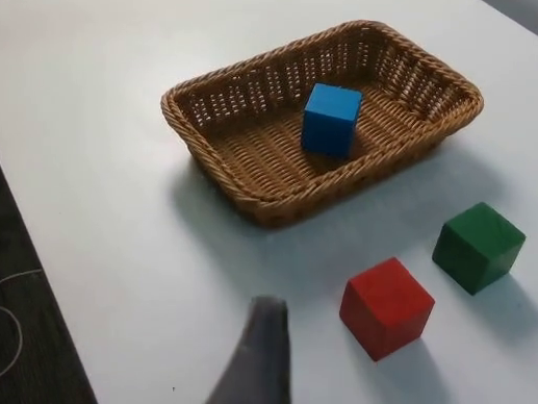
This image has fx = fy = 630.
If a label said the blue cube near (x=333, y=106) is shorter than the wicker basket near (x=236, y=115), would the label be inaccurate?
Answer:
No
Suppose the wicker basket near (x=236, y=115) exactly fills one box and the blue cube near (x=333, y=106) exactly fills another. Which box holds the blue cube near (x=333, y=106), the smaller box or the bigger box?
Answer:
The smaller box
